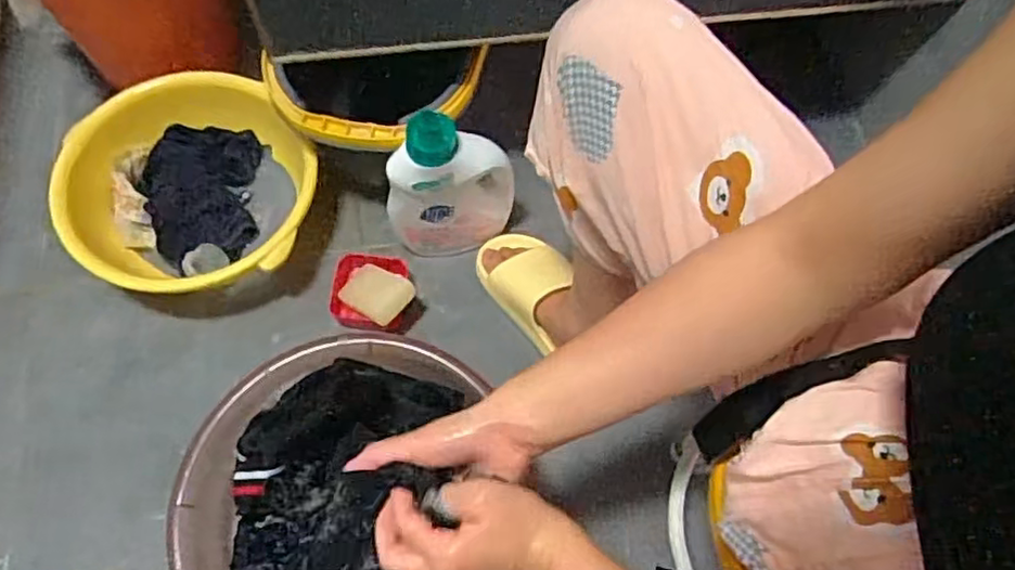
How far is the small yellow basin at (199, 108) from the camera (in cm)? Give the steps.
Edge pixels: (48, 183), (318, 182)
Actual size ≈ 34.6 cm
Size in the image = √((318 − 48)² + (183 − 182)²) = 270 px
Focal length ≈ 710 px
Depth = focal length × actual size / size in the image = 710 × 34.6 / 270 = 91.0 cm
